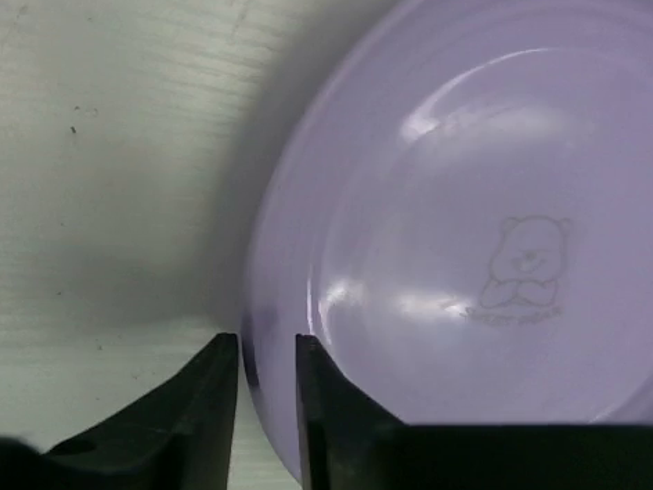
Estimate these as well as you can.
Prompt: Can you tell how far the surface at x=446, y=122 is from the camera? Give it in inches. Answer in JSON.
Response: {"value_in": 6.3}

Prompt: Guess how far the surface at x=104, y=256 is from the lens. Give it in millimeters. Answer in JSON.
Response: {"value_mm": 141}

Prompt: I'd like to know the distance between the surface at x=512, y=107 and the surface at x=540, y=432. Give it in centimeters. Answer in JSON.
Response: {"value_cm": 14.6}

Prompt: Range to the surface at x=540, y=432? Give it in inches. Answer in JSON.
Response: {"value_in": 1.4}

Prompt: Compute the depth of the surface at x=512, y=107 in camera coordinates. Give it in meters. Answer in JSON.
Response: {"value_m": 0.165}

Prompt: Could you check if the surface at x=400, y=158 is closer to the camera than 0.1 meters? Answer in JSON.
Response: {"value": false}

